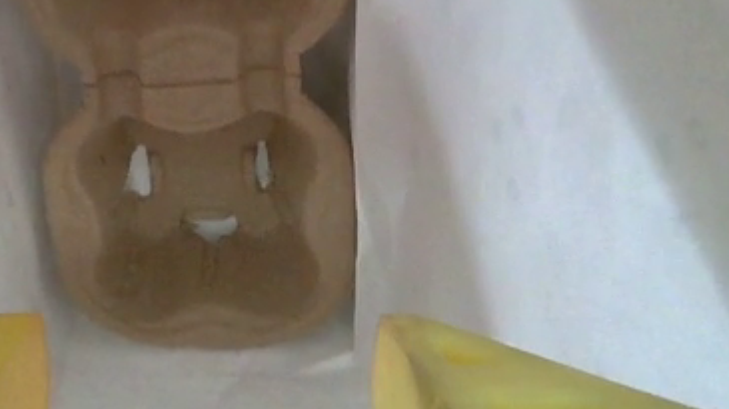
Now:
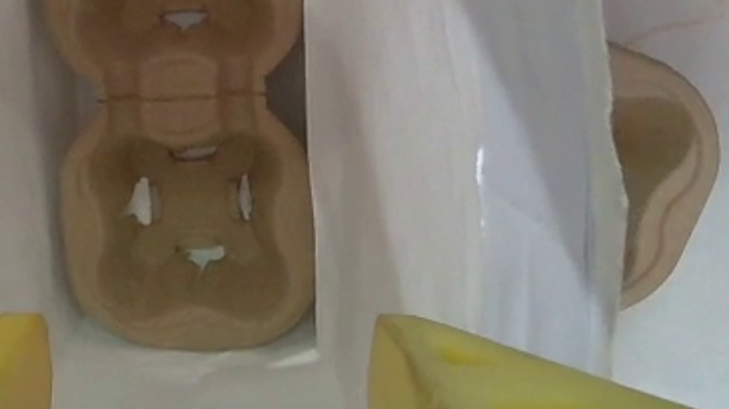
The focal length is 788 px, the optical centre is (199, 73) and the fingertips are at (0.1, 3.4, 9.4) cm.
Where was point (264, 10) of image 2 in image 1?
out of view
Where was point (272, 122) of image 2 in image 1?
[308, 107]
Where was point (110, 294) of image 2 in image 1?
[110, 294]
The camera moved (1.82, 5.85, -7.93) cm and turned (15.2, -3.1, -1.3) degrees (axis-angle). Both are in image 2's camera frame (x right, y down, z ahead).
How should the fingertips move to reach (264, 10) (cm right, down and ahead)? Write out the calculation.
In image 1: out of view, so can't triangulate
Depth ≈ 32.6 cm
Right of the camera = (x - centre x) * depth / focal length = (264 - 199) * 32.6 / 788 = 2.7 cm
Down from the camera = (y - centre y) * depth / focal length = (10 - 73) * 32.6 / 788 = -2.6 cm
From the fingertips = (right, down, depth) - fingertips = (2.7, -2.6, 32.6) - (0.1, 3.4, 9.4) = (2.6, -6.0, 23.2) cm
Between the fingers? no
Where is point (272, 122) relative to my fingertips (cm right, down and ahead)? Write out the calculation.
In image 1: (308, 107)
Lens distortion: small
With the camera's turn undone = (308, 107) rotated by (-15.2, 3.1, 1.3) degrees = (355, 329)
Disparity in y = 329 - 122 = 207 px
Pixels from centre = 329 - 73 = 256 px
Depth = (focal length * move down - pixels from centre * move ahead) / disparity = (788 * 5.85 - 256 * (-7.93)) / 207 = (4609.8 - (-2030.08)) / 207 = 6639.88 / 207 = 32.1 cm
Right of the camera = (x - centre x) * depth / focal length = (272 - 199) * 32.1 / 788 = 3.0 cm
Down from the camera = (y - centre y) * depth / focal length = (122 - 73) * 32.1 / 788 = 2.0 cm
From the fingertips = (right, down, depth) - fingertips = (3.0, 2.0, 32.1) - (0.1, 3.4, 9.4) = (2.9, -1.4, 22.7) cm
Between the fingers? no
